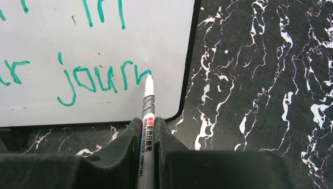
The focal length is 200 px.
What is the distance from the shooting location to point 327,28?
378 mm

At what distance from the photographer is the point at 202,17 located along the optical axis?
1.131ft

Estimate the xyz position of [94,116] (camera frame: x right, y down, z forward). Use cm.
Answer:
(-8.7, 2.6, 23.1)

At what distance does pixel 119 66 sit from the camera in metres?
0.198

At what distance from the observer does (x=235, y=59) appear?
32.6cm

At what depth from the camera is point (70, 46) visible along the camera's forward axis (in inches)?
6.97

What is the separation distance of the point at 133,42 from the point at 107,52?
0.027 meters

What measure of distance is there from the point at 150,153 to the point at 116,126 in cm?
16.0

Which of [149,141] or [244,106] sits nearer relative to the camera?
[149,141]

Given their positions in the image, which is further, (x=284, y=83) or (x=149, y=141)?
(x=284, y=83)

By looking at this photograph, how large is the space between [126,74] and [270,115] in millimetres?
229

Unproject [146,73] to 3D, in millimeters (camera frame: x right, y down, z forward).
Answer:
(-21, -22, 208)

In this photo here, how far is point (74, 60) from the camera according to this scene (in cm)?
18.5

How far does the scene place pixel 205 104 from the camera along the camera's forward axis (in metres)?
0.293

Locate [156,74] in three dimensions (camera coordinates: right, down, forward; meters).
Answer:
(-0.011, -0.021, 0.210)

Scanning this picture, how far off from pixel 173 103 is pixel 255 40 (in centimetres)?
20.7

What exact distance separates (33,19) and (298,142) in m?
0.361

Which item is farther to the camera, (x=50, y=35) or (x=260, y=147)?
(x=260, y=147)

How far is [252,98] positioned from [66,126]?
0.883ft

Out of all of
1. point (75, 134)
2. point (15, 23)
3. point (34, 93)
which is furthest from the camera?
point (75, 134)

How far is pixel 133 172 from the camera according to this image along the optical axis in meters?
0.093

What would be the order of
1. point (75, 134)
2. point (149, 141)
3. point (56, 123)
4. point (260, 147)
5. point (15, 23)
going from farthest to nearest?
point (260, 147), point (75, 134), point (56, 123), point (15, 23), point (149, 141)

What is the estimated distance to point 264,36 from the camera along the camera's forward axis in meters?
0.351
